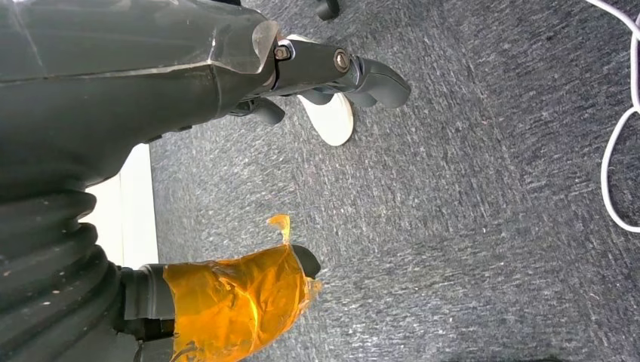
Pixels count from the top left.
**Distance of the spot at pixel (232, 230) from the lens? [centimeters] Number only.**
100.4

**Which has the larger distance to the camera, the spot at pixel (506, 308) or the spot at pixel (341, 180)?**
spot at pixel (341, 180)

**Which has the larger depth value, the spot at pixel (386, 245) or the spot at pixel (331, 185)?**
spot at pixel (331, 185)

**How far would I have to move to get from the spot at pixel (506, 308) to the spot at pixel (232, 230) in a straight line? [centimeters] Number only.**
75.3

